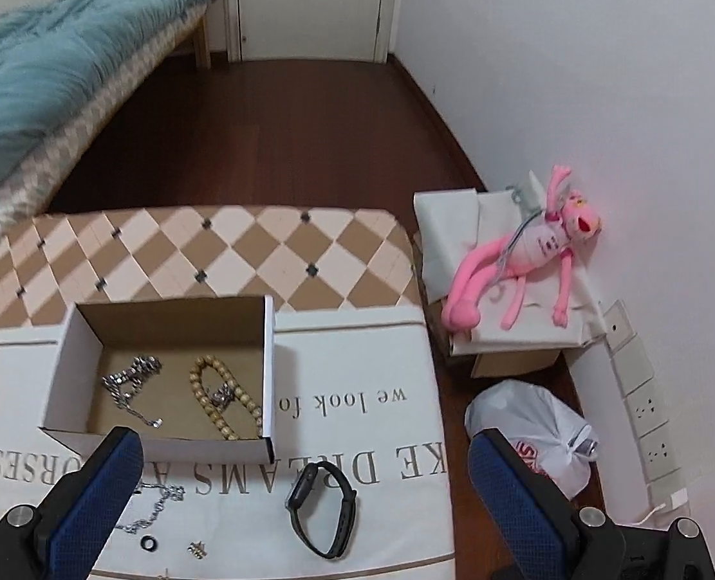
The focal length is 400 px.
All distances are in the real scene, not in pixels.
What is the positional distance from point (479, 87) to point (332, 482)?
1.29 meters

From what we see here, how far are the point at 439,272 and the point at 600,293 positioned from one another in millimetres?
360

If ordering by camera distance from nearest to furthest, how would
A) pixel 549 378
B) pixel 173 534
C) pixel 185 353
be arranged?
pixel 173 534, pixel 185 353, pixel 549 378

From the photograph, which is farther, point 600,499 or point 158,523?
point 600,499

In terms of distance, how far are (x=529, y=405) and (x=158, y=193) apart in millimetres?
1221

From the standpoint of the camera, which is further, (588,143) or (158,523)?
(588,143)

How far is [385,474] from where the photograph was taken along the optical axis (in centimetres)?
30.1

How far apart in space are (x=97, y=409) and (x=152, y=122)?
5.198 feet

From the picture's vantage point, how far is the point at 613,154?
0.64 m

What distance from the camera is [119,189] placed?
3.806 ft

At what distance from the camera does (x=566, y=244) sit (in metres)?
0.75

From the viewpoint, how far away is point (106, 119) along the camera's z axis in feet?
2.53

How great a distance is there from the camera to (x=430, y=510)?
286 mm

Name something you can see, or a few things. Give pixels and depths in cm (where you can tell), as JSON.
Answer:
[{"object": "open white cardboard box", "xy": [67, 370], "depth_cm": 25.7}, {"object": "pink plush toy", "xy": [520, 261], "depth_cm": 79.9}, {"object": "wooden bead bracelet", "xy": [221, 402]}, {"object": "small earring", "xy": [197, 550], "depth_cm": 23.5}, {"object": "thin silver chain", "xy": [154, 508]}, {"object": "white plastic bag", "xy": [540, 435], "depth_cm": 63.7}]

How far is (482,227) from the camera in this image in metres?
0.90

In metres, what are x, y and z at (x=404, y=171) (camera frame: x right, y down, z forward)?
(0.177, -0.429, 1.393)

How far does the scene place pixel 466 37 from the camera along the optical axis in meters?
1.18

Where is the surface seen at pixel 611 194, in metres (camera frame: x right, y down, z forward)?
(0.519, -0.199, 0.670)
